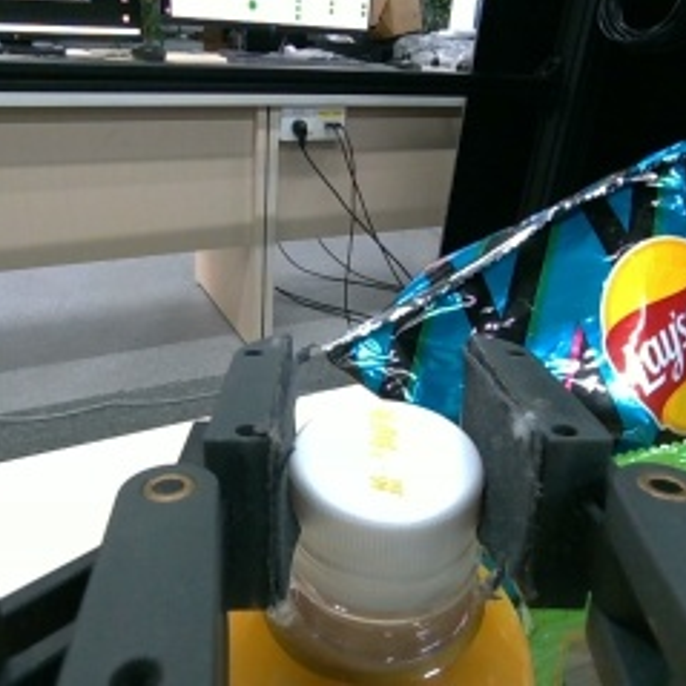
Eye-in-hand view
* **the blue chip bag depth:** 18 cm
